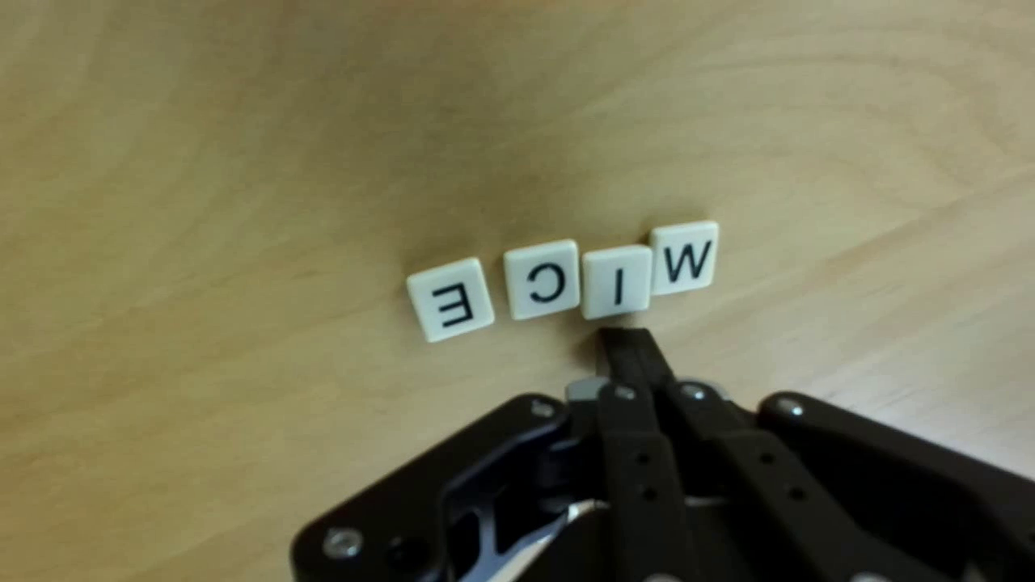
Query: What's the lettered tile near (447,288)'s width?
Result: 1.8 centimetres.
